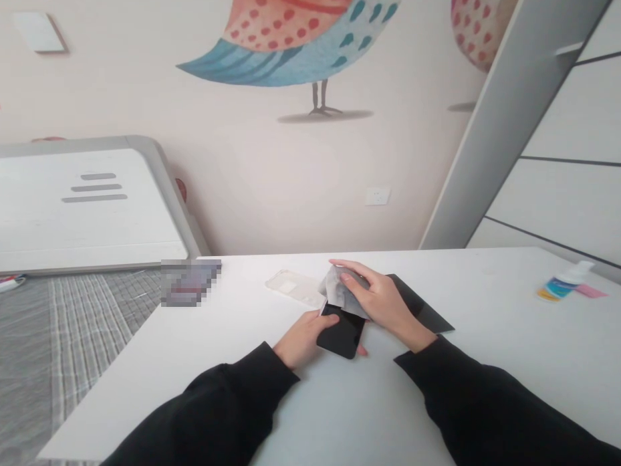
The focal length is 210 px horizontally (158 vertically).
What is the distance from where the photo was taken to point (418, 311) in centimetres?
39.6

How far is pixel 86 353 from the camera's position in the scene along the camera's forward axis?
1.504 feet

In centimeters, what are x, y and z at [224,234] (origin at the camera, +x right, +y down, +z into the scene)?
(-38.5, 0.8, 90.3)

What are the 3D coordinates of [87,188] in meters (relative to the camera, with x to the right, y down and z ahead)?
(-0.694, -0.185, 0.587)

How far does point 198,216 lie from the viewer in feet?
2.722

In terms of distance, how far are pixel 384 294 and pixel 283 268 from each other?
27.9 centimetres

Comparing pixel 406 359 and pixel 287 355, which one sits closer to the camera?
pixel 287 355

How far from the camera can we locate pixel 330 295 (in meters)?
0.306

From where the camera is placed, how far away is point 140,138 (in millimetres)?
549

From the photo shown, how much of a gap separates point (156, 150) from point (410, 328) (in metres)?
0.799

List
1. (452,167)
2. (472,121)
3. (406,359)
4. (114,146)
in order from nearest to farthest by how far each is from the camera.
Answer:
(406,359)
(114,146)
(472,121)
(452,167)

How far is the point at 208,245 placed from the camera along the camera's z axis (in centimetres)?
92.2

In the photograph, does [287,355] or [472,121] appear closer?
[287,355]

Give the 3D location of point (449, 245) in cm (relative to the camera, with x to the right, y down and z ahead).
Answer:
(56.8, 6.8, 95.1)

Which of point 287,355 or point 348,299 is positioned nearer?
point 287,355

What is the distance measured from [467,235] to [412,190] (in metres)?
0.306

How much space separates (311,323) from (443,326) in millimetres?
239

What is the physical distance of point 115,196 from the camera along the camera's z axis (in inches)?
23.57

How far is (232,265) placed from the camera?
53.6cm

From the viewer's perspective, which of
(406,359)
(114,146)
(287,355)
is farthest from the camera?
(114,146)

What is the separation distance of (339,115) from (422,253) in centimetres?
61.8

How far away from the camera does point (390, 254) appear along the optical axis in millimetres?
589

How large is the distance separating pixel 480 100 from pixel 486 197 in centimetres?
38.6
